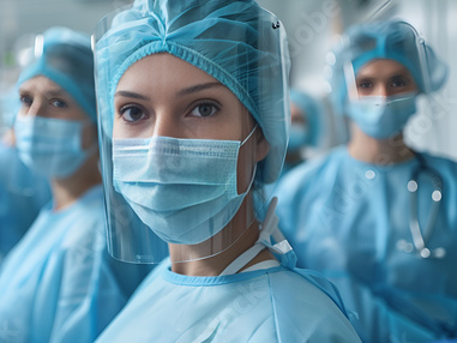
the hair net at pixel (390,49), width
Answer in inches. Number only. 10.7
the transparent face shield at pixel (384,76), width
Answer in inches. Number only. 8.8
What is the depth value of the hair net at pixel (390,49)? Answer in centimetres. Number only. 160.1
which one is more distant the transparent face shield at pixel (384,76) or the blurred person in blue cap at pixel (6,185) blurred person in blue cap
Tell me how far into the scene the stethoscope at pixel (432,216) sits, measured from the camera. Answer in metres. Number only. 1.827
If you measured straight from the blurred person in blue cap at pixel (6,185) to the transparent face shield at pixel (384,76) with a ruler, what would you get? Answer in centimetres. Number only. 131.0
